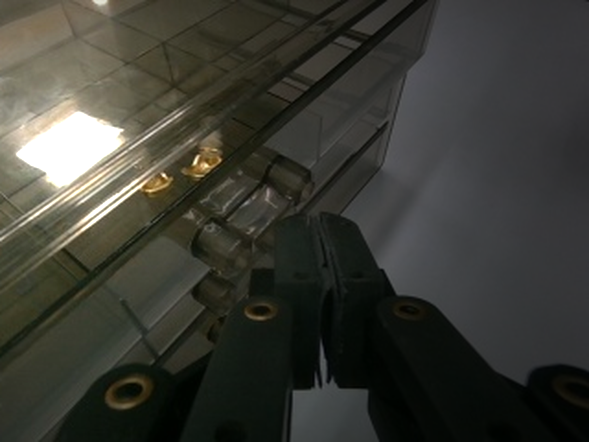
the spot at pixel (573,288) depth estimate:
7 inches.
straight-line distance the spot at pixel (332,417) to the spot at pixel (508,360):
3 inches.
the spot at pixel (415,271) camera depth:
7 inches.
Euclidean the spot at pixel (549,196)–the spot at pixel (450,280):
3 inches.
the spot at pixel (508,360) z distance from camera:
7 inches.
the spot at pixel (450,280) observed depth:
7 inches.
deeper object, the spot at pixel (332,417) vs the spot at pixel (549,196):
The spot at pixel (549,196).
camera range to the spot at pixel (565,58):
12 inches.
